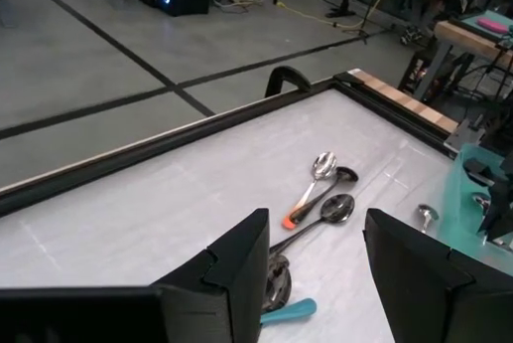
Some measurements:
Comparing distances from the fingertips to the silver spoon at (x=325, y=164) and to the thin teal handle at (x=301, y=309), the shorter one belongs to the thin teal handle.
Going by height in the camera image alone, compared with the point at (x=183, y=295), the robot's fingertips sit higher.
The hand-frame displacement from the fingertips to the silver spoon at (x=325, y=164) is 4.9 cm to the right, 11.6 cm down and 38.7 cm forward.
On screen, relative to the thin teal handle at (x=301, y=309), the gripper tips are higher.
